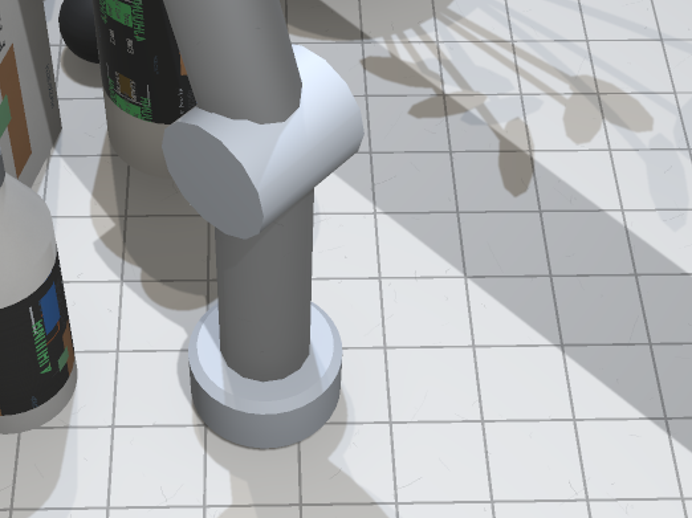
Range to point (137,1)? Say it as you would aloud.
seventy-one centimetres

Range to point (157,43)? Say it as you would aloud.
seventy-three centimetres

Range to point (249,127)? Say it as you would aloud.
fifty-seven centimetres

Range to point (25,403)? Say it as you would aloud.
sixty-nine centimetres

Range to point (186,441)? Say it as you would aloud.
seventy centimetres

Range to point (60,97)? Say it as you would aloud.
eighty-four centimetres

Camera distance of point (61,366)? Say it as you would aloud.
sixty-nine centimetres

